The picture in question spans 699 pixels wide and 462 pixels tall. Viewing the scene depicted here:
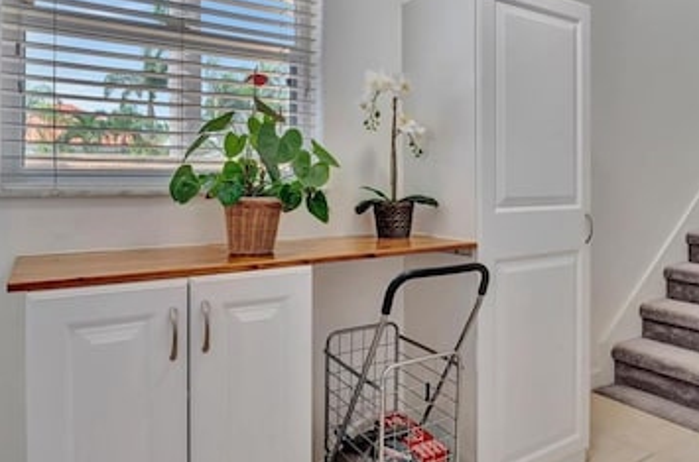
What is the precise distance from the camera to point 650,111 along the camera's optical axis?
3022mm

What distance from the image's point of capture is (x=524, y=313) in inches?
79.4

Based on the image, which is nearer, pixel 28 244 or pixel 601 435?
pixel 28 244

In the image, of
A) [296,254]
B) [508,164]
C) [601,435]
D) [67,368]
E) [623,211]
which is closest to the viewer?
[67,368]

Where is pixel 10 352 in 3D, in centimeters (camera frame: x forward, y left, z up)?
(164, 94, -33)

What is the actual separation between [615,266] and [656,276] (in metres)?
0.42

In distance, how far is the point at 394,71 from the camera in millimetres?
2128

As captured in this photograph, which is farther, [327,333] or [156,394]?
[327,333]

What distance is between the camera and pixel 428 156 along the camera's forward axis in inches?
80.3

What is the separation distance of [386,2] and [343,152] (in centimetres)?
65

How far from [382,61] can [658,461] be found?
2.01m

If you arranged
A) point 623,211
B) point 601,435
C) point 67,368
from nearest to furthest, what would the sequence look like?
1. point 67,368
2. point 601,435
3. point 623,211

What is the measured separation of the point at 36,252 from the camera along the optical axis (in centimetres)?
163

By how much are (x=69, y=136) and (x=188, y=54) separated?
1.47ft

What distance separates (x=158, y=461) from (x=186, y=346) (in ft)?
0.88

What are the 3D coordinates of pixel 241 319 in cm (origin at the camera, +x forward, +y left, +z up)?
(144, 27, -22)

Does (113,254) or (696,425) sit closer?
(113,254)

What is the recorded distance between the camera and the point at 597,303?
2961mm

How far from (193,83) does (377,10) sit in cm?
78

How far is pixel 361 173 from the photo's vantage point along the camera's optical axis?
2101mm

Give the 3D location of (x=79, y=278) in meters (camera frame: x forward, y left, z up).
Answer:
(1.26, 0.59, -0.10)

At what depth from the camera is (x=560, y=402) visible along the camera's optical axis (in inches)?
85.2

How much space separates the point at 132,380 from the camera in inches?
52.5
